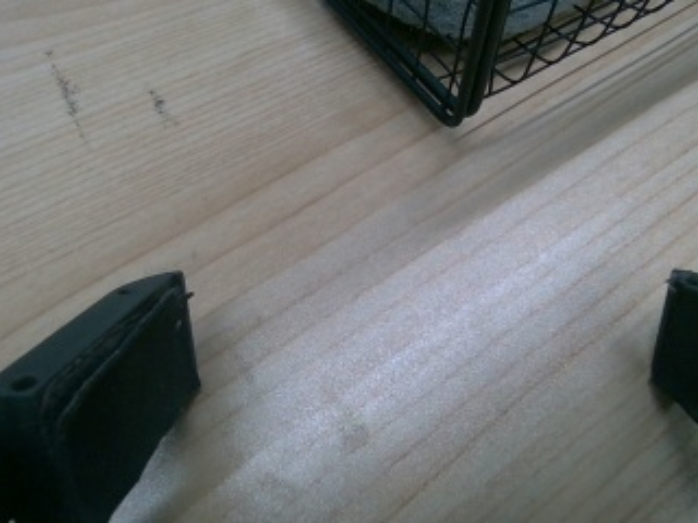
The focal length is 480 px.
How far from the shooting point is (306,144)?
12.4 centimetres

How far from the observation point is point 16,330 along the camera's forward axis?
0.343 ft

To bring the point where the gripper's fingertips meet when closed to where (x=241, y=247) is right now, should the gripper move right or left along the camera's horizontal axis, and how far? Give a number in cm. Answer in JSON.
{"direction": "left", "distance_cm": 4.0}

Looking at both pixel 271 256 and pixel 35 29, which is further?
pixel 35 29

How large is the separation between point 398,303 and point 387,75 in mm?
69

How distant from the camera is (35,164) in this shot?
12.5 cm

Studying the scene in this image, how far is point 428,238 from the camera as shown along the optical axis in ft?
0.360

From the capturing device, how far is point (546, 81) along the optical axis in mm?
130

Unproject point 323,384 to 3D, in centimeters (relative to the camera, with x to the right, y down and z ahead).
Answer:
(-0.5, 2.5, 9.6)

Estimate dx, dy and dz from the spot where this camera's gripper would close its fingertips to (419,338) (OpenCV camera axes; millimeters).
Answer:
(-1, 9, -14)

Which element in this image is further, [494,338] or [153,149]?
[153,149]

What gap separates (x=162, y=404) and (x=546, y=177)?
98mm

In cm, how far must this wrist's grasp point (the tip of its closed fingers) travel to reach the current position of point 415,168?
3.2

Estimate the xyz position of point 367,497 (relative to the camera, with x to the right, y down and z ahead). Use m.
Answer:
(0.004, 0.043, 0.086)

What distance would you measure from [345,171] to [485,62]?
41 mm

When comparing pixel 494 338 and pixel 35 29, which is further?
pixel 35 29

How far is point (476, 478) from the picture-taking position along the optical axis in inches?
3.41

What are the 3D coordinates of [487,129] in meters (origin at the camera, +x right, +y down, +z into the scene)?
(0.037, -0.035, 0.123)

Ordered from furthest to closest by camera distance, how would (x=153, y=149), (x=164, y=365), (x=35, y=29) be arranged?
(x=35, y=29), (x=153, y=149), (x=164, y=365)

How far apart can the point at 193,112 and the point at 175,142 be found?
0.036 ft

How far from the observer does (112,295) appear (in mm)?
75

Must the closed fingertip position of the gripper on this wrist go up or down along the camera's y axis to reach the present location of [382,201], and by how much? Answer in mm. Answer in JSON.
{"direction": "up", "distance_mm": 22}

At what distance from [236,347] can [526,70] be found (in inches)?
4.11

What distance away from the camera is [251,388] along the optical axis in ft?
0.317

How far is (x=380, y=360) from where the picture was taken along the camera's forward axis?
97 millimetres

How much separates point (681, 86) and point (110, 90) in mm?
160

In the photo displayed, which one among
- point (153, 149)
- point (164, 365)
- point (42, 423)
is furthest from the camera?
point (153, 149)
